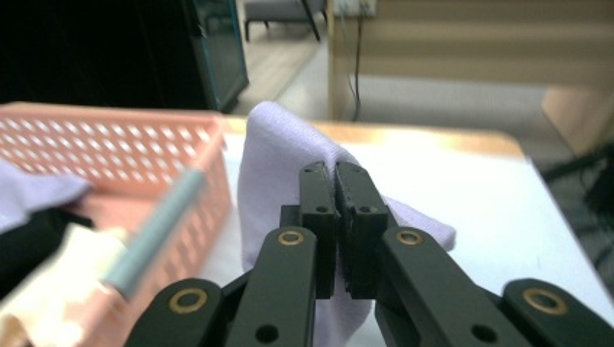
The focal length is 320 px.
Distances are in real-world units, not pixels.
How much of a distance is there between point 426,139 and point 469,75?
1154mm

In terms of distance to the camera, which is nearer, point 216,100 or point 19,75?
point 19,75

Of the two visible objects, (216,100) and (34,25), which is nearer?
(34,25)

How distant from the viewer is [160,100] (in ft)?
4.699

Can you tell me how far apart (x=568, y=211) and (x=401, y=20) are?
0.936m

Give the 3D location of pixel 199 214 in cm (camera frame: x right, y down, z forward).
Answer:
(-7.1, 2.7, 21.0)

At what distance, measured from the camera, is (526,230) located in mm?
236

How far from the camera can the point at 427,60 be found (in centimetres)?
131.1

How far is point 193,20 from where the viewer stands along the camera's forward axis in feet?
4.452

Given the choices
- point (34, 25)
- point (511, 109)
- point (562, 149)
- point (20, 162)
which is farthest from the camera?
point (511, 109)

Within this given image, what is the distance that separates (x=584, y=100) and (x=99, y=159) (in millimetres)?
1900

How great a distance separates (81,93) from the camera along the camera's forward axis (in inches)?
51.62

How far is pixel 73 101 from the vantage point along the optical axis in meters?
1.305

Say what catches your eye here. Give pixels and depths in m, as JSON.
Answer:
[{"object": "basket", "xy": [145, 142], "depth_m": 0.256}]

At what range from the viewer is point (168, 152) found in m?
0.257

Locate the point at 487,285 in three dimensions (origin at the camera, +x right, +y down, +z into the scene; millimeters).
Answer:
(118, 72, 202)

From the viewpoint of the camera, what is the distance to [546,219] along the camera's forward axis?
0.244 metres

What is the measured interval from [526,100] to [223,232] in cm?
216.5
